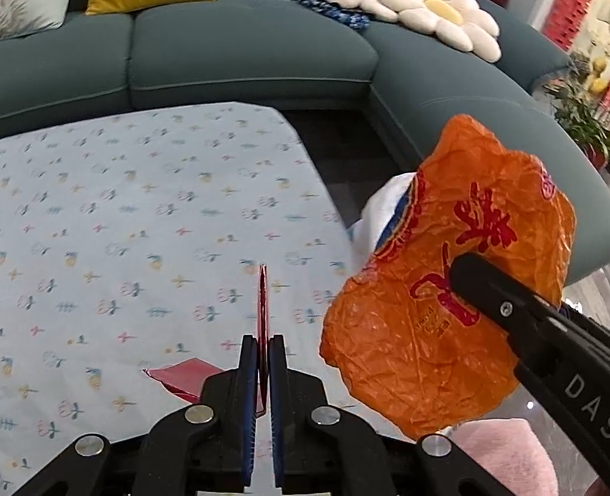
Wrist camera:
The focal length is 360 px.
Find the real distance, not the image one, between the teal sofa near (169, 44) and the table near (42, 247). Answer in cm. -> Best guess: 68 cm.
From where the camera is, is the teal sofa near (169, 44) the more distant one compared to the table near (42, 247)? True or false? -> true
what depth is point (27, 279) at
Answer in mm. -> The camera is 294 mm from point (27, 279).
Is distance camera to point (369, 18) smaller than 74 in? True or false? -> true
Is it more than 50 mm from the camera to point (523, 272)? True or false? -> true
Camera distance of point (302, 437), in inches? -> Depth: 3 in.
